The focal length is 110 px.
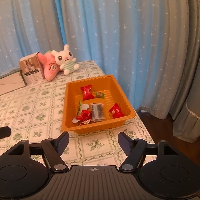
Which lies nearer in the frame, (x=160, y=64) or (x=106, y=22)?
(x=106, y=22)

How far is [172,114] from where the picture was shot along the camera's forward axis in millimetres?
1237

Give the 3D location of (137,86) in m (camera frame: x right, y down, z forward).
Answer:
(0.380, -0.142, 1.133)

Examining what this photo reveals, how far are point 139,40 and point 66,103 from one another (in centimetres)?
81.0

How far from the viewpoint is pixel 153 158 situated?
0.848 feet

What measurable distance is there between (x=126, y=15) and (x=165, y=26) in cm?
36.6

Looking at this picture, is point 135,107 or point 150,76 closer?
point 150,76

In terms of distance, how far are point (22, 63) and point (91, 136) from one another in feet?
2.140

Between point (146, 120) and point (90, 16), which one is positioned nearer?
point (90, 16)

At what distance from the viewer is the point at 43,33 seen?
0.751 meters

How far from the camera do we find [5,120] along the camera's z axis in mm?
439

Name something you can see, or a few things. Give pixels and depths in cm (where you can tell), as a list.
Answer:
- orange plastic tray (126, 103): 36.7 cm
- clear dark packet (97, 110)
- green-white wrapper (81, 107): 41.7 cm

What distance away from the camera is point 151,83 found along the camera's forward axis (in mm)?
1136

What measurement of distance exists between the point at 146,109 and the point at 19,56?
1548 millimetres

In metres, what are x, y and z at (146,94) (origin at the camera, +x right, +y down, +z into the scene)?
(0.532, -0.063, 1.235)

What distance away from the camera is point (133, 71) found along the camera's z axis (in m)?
0.985

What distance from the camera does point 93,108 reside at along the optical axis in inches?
16.57

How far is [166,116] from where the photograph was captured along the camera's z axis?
1.259 meters
